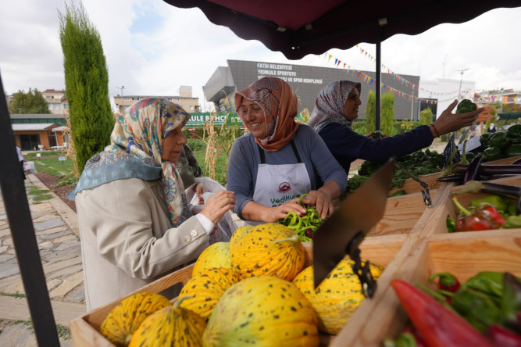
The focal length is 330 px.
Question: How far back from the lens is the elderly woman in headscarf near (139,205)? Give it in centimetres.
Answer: 128

